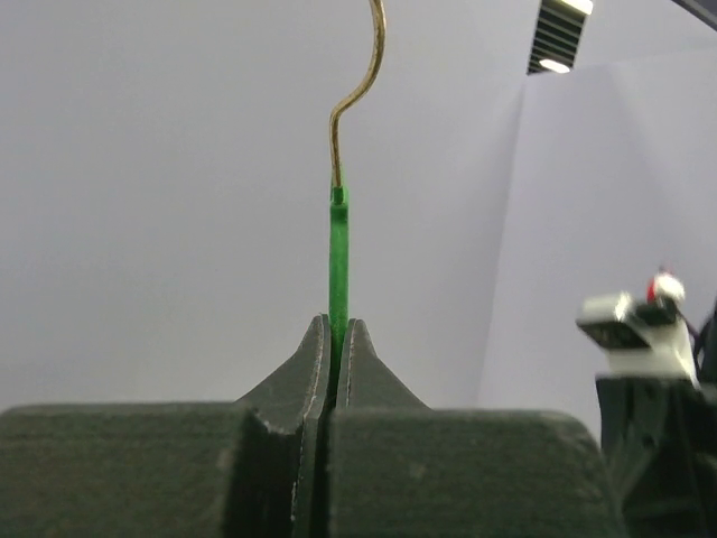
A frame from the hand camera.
Prompt: How far away from the viewer does pixel <464, 102> sit? (Unit: cm) Number only.
Response: 92.7

Prompt: Report the point-to-point distance between pixel <132, 359> and pixel <400, 425>. (Unit: cm) Number only.
Response: 76.7

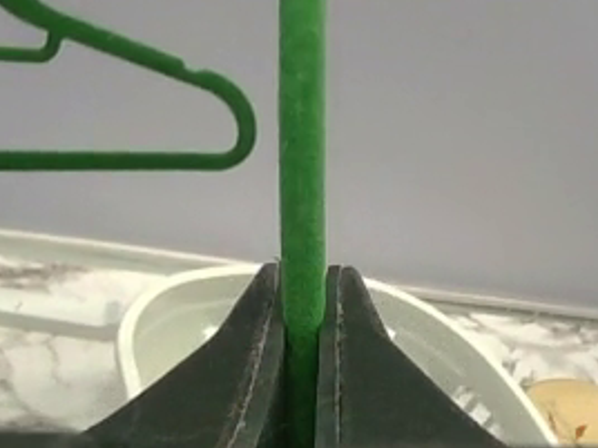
Prompt: How far away from the viewer does pixel <295, 226> sit? (Unit: cm) Number only.
Response: 11.4

Prompt: Report the point-to-point distance between pixel <45, 261> and pixel <581, 221>. (Unit: cm) Number only.
Response: 60.3

